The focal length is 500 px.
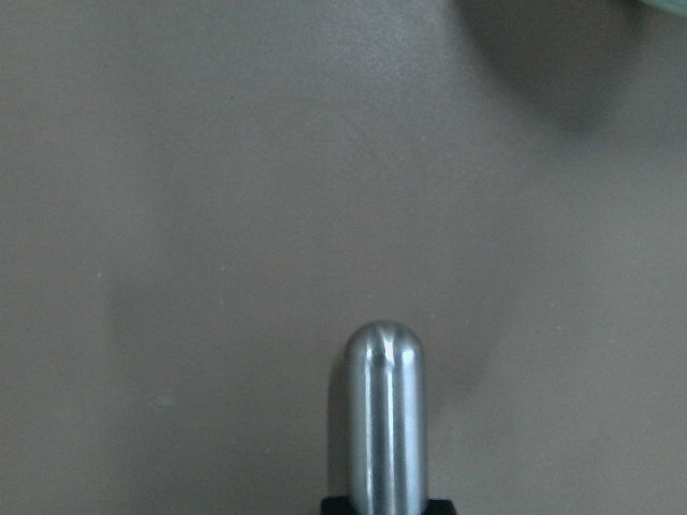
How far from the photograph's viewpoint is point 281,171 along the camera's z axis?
0.541 feet

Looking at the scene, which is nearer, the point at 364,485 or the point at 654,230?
the point at 364,485

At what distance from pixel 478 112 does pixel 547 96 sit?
2.5 cm

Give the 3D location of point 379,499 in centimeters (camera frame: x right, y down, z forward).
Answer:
(1.0, 7.0, 14.3)

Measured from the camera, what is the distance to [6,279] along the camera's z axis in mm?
163

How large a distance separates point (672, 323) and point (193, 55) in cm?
18.8

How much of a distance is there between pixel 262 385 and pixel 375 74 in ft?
0.364

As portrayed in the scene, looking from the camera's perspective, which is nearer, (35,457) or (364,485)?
(364,485)

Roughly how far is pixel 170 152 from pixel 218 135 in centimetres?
1.7

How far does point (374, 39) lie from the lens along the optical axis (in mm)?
164

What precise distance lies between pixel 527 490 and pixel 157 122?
18.0cm

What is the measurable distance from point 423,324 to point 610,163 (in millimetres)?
85

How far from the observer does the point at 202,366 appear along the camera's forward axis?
16.7 cm

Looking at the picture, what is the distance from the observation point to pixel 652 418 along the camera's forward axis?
6.95 inches

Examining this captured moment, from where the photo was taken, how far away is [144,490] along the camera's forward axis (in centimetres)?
16.9

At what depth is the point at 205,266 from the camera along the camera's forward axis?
166 millimetres

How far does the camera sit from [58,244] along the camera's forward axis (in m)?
0.163

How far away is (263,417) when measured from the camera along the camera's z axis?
0.169 m

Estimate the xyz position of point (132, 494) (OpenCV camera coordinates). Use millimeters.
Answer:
(-72, 81, 169)

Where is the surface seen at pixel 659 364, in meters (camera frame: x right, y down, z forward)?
(0.112, 0.038, 0.175)
